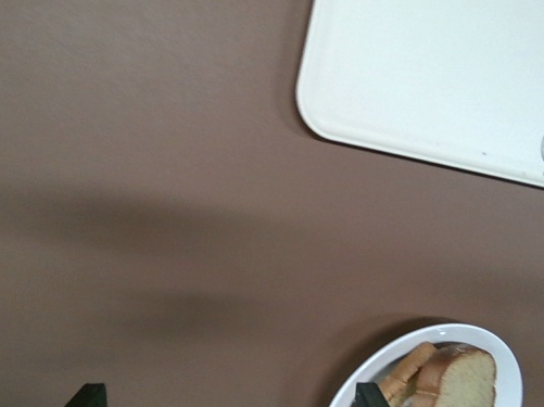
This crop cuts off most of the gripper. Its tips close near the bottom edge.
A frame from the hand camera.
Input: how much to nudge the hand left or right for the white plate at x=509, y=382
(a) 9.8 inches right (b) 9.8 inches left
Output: a
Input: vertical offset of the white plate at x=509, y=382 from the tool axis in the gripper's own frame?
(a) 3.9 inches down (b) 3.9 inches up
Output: a
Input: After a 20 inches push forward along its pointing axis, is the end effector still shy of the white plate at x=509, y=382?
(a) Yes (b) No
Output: b
